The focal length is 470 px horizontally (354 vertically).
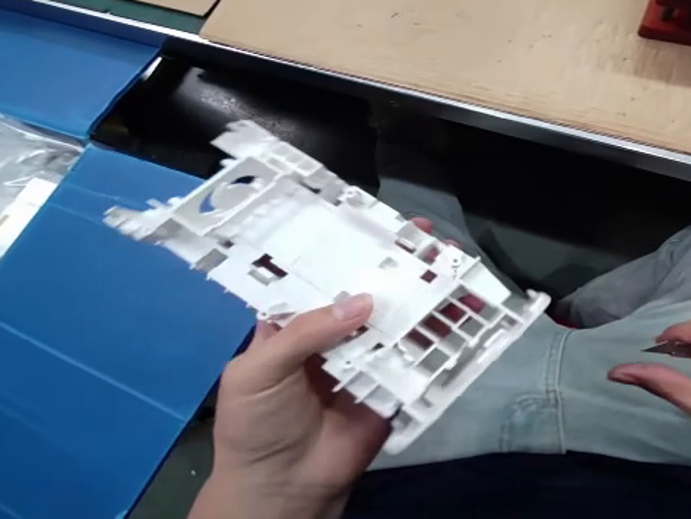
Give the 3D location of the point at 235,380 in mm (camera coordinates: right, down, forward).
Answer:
(-37, 59, 207)

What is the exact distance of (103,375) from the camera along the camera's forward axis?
38.8 cm

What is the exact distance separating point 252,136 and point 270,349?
0.406 ft

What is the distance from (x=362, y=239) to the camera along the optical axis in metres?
0.23

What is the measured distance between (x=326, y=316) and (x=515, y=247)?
0.80m

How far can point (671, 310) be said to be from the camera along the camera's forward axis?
376 millimetres

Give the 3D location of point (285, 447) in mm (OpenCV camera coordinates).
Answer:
(-19, 95, 214)

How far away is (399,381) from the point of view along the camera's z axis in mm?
190

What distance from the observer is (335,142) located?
104.5 cm

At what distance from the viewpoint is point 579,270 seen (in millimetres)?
858

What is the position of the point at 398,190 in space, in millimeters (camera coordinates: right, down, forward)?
(85, -149, 773)

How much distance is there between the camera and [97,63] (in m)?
0.45

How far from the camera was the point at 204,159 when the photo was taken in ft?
4.18

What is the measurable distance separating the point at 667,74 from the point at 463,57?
14.7cm

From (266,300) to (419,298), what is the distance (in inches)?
2.59

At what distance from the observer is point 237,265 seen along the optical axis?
0.771ft
